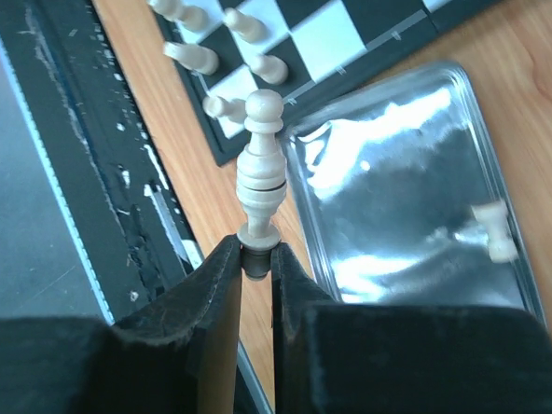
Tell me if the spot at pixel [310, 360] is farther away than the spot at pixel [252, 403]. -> no
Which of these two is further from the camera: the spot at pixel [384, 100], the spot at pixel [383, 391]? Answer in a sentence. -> From the camera's viewpoint, the farther of the spot at pixel [384, 100] and the spot at pixel [383, 391] is the spot at pixel [384, 100].
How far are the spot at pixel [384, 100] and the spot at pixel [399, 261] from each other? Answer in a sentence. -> The spot at pixel [384, 100] and the spot at pixel [399, 261] sit about 10.0 centimeters from each other.
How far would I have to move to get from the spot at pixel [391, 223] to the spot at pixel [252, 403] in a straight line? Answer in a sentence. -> From the spot at pixel [391, 223] to the spot at pixel [252, 403] it is 17.9 centimeters.
